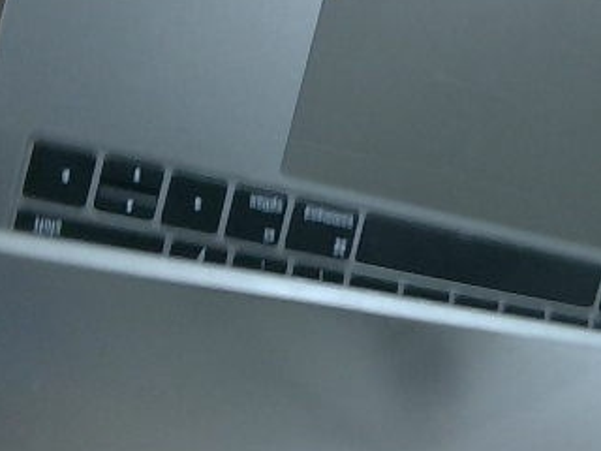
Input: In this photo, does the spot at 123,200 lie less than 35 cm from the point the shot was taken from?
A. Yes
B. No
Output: A
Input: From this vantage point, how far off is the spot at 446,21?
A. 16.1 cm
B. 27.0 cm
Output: B
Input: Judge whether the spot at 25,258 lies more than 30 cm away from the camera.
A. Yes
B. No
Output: B
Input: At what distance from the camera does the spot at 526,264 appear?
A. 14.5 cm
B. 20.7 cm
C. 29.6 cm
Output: C
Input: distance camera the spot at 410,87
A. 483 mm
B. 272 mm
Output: B
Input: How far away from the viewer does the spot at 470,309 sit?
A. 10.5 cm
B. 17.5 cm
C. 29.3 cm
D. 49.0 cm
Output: C
